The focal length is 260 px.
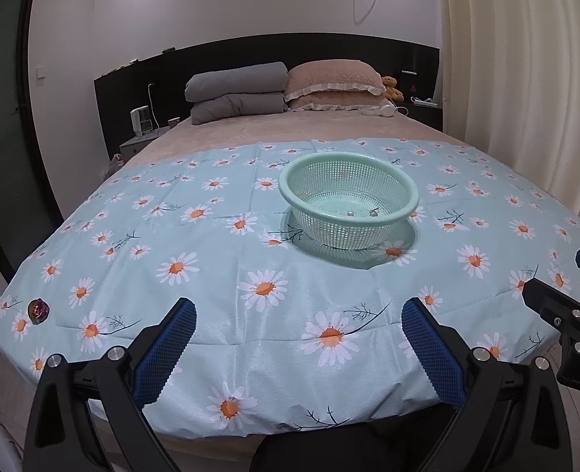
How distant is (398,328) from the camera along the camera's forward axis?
24.6 centimetres

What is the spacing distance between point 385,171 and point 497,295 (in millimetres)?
275

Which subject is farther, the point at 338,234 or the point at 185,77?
the point at 185,77

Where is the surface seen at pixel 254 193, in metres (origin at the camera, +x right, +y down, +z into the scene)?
(-0.072, -0.084, 0.501)

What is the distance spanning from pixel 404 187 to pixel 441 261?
131 mm

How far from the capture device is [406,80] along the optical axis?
5.356 ft

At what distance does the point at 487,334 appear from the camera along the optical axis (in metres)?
0.221

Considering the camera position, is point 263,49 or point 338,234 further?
point 263,49

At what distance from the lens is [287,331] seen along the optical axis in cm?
25.7

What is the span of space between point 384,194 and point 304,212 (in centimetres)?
19.5

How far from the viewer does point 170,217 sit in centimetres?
44.9

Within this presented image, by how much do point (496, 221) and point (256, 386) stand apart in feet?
1.602

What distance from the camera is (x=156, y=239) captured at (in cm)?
39.2

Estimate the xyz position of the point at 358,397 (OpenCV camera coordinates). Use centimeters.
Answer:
(6.5, 15.6, 20.3)

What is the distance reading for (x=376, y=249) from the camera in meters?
0.347

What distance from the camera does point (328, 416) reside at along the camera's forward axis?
19.7 centimetres

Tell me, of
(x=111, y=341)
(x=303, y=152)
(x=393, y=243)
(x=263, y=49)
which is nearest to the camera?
(x=111, y=341)

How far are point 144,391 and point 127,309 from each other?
27.2 centimetres

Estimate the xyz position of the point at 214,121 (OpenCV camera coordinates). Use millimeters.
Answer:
(-476, -707, 1425)

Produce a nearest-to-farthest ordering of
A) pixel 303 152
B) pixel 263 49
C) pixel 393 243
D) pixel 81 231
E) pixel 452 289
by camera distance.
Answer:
1. pixel 452 289
2. pixel 393 243
3. pixel 81 231
4. pixel 303 152
5. pixel 263 49

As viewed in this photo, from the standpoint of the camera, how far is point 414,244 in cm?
34.5

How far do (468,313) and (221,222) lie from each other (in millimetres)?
396

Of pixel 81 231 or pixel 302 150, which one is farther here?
pixel 302 150
